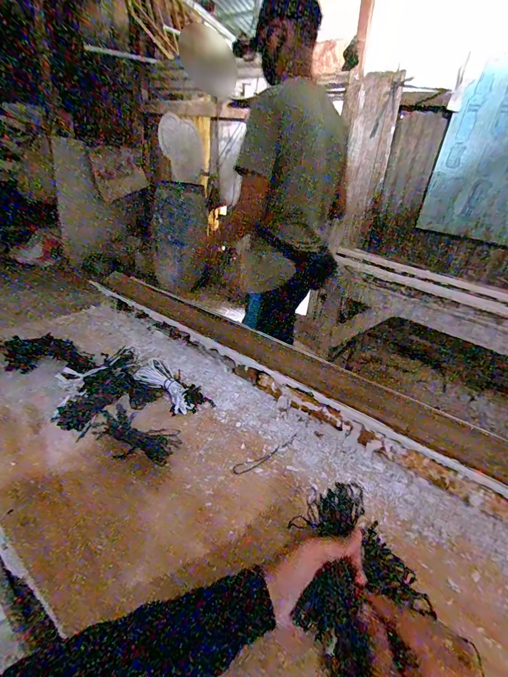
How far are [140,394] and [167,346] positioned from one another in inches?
8.23

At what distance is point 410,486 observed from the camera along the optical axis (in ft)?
1.737

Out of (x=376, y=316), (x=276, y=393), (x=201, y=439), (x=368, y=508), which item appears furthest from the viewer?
(x=376, y=316)

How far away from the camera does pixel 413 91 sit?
1878 millimetres

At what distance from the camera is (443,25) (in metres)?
1.749

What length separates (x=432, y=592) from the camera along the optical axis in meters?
0.397

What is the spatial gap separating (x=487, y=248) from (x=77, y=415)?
7.389ft

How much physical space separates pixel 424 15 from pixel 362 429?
234.7 cm

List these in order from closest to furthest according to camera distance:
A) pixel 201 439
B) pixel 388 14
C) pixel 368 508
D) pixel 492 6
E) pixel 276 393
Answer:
pixel 368 508 → pixel 201 439 → pixel 276 393 → pixel 492 6 → pixel 388 14

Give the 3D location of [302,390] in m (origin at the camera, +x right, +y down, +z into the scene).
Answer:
(0.093, 0.099, 0.644)

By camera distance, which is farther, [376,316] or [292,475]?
[376,316]

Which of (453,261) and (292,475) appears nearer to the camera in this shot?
(292,475)

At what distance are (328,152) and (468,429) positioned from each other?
0.997m

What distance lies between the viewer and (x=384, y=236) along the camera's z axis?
7.285 ft

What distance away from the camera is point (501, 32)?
5.303 feet

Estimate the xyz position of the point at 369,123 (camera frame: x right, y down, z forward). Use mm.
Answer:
(666, -1242, 1941)

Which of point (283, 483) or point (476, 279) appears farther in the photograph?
point (476, 279)

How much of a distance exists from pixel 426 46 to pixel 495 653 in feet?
8.182

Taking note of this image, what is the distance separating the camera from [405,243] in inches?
87.11

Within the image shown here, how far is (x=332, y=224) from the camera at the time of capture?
1293 mm

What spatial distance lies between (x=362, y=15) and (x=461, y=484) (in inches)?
100.25

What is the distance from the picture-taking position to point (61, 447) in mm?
517

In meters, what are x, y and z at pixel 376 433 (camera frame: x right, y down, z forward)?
(0.207, 0.161, 0.568)
